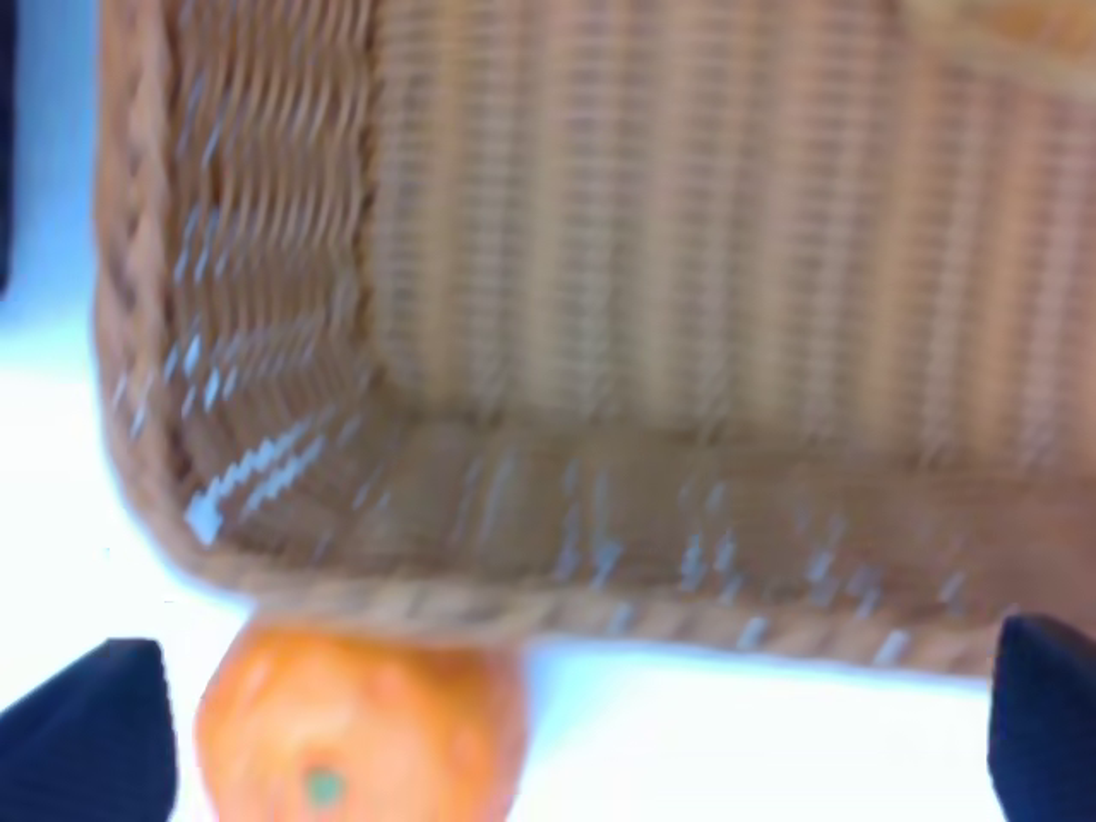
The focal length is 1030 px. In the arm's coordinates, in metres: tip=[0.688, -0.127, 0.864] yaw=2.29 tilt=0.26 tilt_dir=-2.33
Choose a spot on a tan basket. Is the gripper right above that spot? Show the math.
Tan basket: at (600, 317)
Where the gripper would land: (578, 516)
Gap right in the image ≈ 0.005 m
Gap up in the image ≈ 0.038 m
Image right, in the arm's axes = (cos(yaw), sin(yaw)) = (cos(2.29), sin(2.29)) = (-0.659, 0.752)
Image up, in the arm's axes = (-sin(yaw), cos(yaw)) = (-0.752, -0.659)
Move = gap right × image right + gap up × image up = 0.005 × (-0.659, 0.752) + 0.038 × (-0.752, -0.659) = (-0.032, -0.021) m
New position = tip + move = (0.688, -0.127) + (-0.032, -0.021) = (0.656, -0.148) m
Length of the move = √((-0.032)² + (-0.021)²) = 0.038 m
Lined up (within 0.02 m)? 0.038 ≥ 0.02, so no
